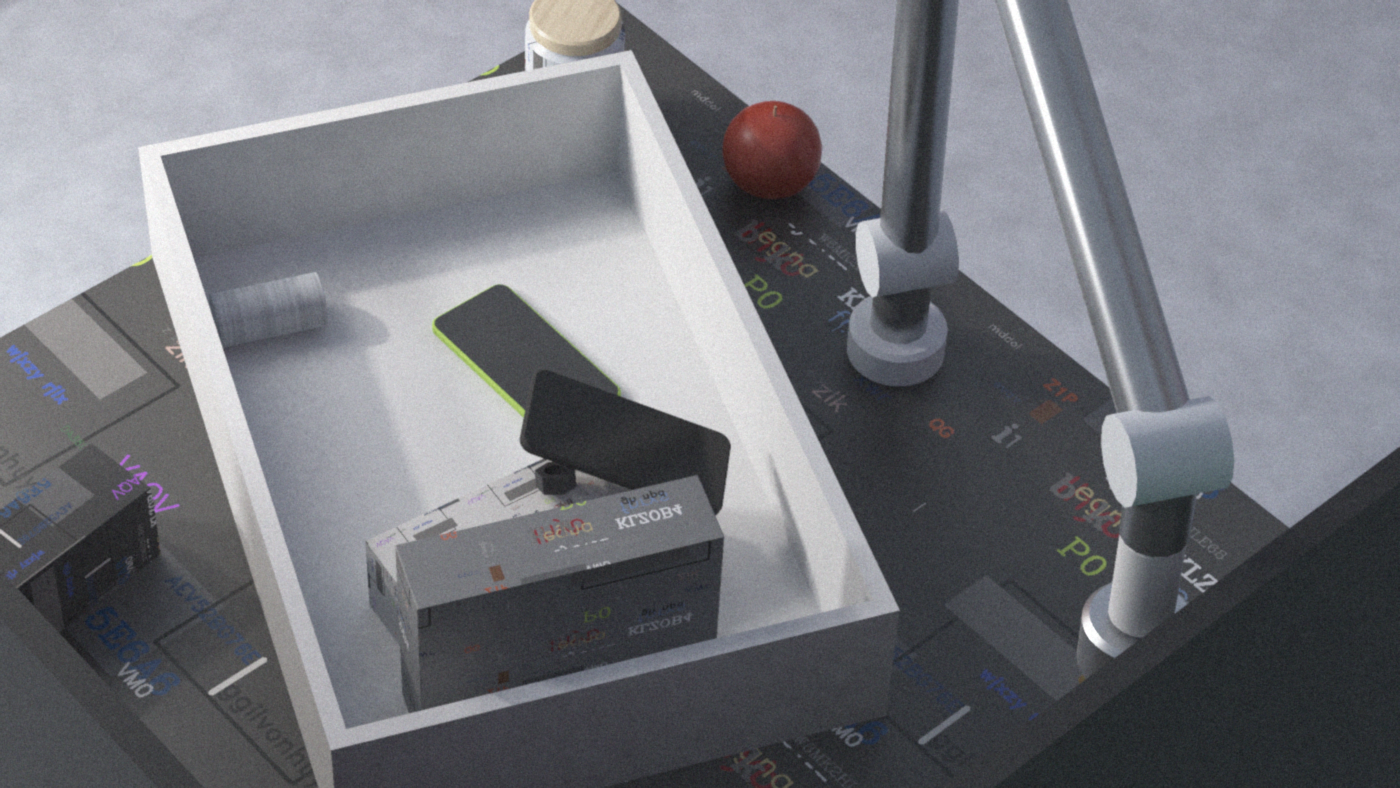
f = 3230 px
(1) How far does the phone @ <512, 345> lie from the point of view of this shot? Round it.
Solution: 2.5 metres
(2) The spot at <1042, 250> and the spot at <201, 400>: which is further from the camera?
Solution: the spot at <1042, 250>
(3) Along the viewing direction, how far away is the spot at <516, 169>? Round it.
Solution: 2.6 metres
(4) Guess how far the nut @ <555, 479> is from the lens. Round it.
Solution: 2.3 metres
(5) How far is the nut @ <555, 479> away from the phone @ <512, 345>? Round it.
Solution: 0.2 metres
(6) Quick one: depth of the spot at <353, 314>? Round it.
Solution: 2.5 metres
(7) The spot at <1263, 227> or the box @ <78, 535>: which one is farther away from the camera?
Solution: the spot at <1263, 227>
